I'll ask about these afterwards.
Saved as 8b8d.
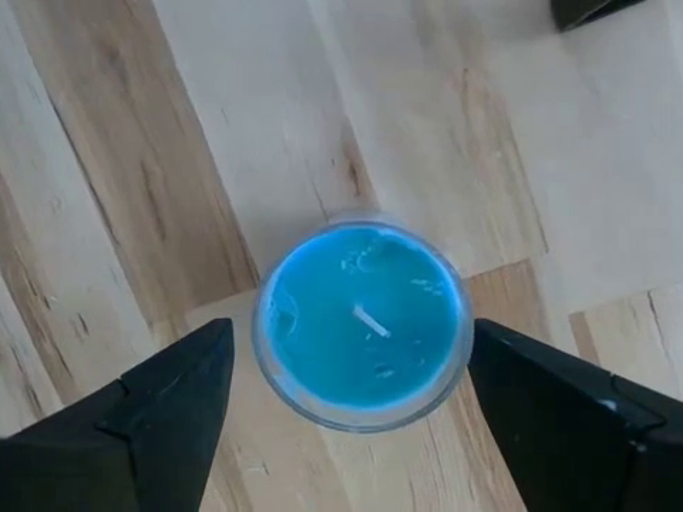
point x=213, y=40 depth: 14 centimetres
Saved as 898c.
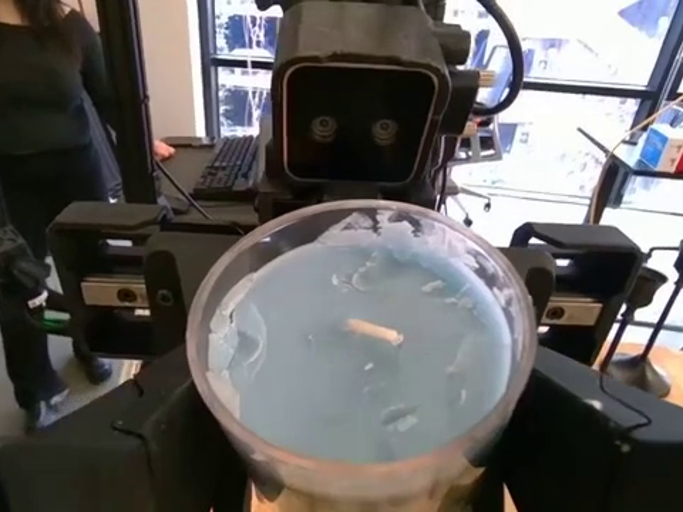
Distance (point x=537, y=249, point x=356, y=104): 7 centimetres
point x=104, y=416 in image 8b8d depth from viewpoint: 6 centimetres
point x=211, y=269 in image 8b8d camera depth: 15 centimetres
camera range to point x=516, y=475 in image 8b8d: 9 centimetres
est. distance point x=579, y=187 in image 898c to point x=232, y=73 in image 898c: 237 centimetres
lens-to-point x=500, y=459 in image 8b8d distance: 16 centimetres
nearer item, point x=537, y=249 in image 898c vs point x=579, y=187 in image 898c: Point x=537, y=249 in image 898c
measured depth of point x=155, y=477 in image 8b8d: 6 centimetres
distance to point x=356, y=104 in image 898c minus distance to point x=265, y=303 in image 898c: 5 centimetres
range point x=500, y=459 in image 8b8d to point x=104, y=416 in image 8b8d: 14 centimetres
